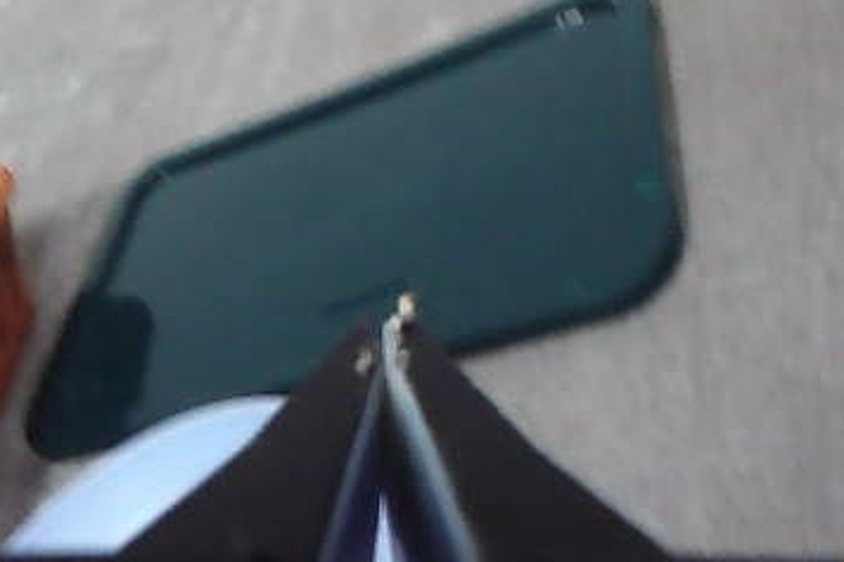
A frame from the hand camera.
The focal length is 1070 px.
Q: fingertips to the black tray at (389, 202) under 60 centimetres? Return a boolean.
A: True
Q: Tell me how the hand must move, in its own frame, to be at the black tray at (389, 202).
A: 0.2 centimetres to the right; 9.3 centimetres down; 25.7 centimetres forward
